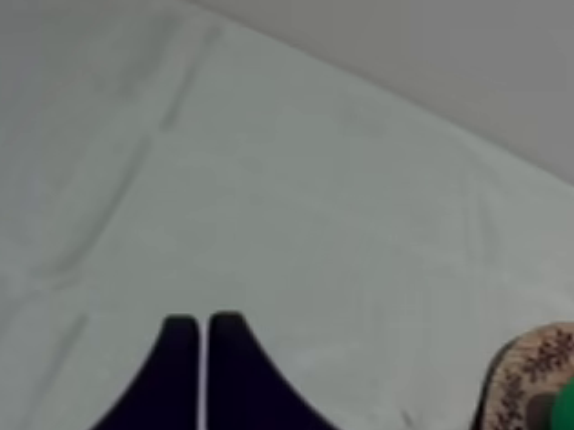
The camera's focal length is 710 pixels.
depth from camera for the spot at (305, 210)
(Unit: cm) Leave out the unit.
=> 50.7
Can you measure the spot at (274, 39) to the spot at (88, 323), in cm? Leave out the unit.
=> 40.8
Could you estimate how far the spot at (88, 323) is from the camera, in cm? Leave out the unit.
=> 35.8
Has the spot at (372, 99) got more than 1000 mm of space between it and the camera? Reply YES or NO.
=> NO
